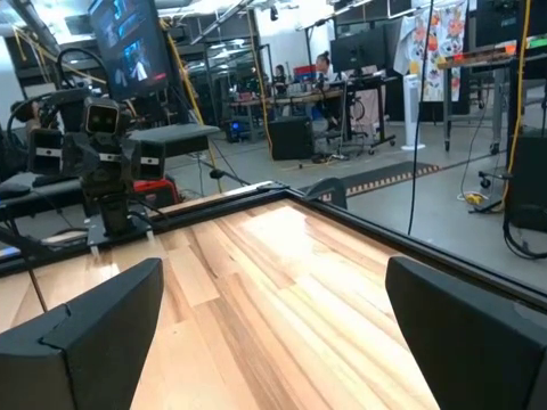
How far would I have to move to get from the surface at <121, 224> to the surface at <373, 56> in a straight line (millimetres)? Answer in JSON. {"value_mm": 5107}
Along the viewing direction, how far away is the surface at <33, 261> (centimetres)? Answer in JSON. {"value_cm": 64.9}
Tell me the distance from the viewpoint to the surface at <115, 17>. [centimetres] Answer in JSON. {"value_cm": 123.8}
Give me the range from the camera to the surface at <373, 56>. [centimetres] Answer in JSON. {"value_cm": 508.6}
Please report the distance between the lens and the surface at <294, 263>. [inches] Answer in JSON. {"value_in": 21.2}
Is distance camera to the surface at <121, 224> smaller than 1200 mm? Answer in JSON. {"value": true}
